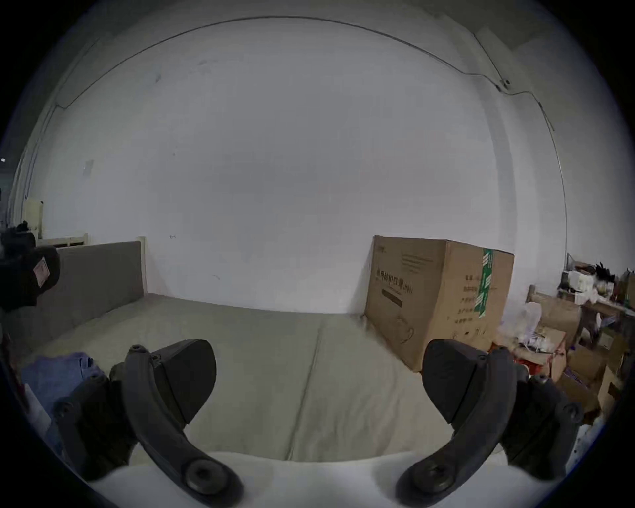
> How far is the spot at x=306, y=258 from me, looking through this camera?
about 106.4 cm
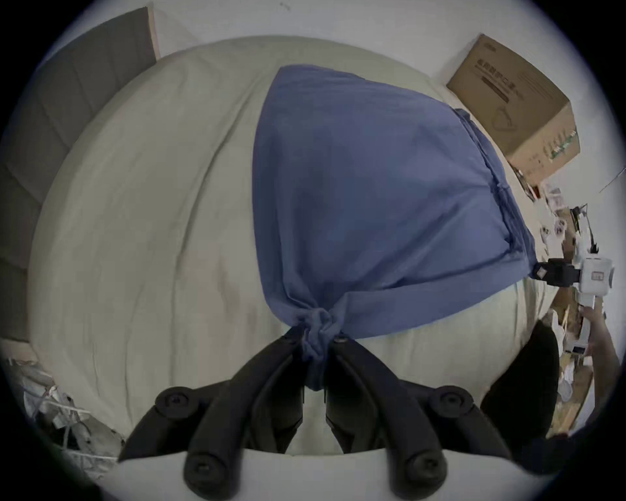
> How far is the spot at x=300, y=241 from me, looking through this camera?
about 13.7 cm
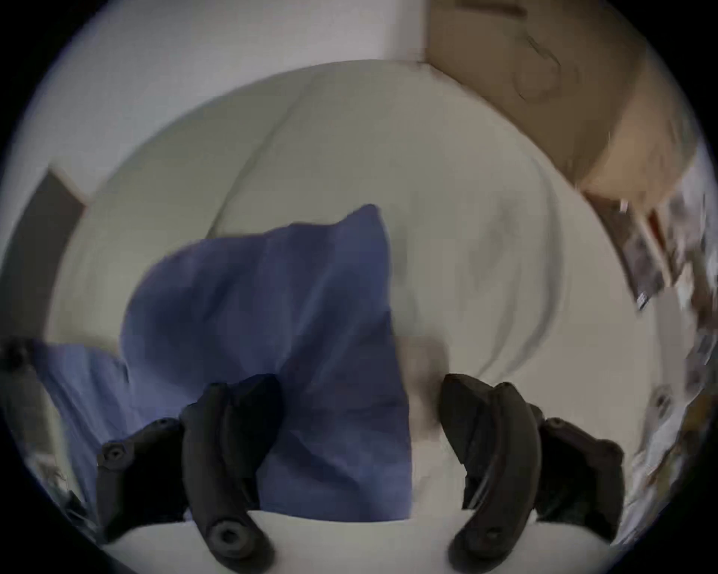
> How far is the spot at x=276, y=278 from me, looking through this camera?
about 10.8 cm
